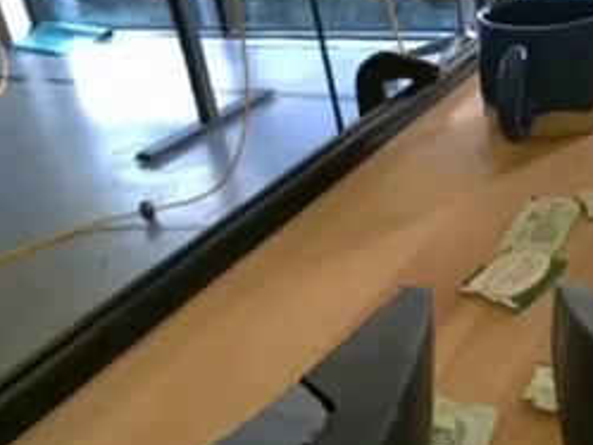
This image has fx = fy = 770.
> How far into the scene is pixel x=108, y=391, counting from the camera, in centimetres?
39.1
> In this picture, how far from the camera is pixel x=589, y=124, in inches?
21.6
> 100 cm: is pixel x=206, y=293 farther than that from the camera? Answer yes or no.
no
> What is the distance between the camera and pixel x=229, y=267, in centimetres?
47.4
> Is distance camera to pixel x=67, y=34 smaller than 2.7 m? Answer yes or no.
no
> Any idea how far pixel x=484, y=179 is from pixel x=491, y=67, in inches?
3.4
